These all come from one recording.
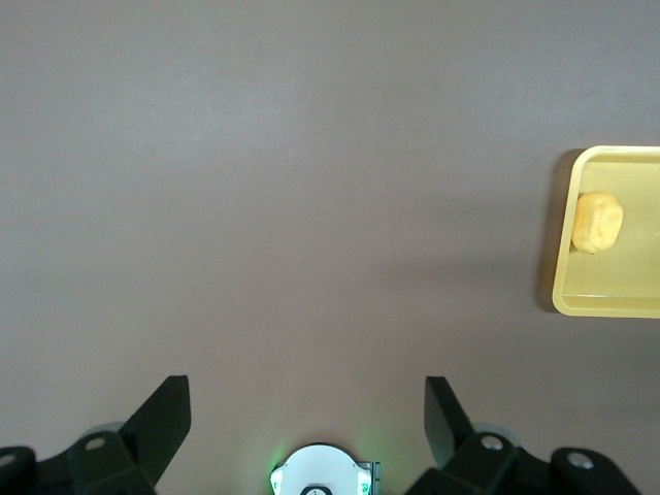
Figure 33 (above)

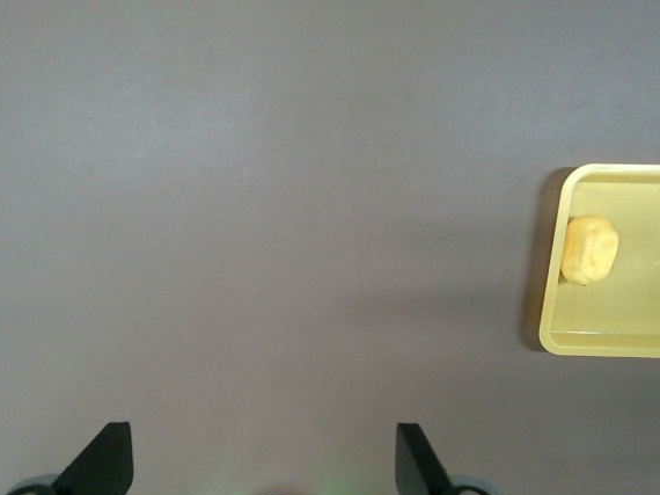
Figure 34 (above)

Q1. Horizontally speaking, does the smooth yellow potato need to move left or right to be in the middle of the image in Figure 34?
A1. left

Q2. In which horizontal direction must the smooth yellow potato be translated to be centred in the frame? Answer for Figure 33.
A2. left

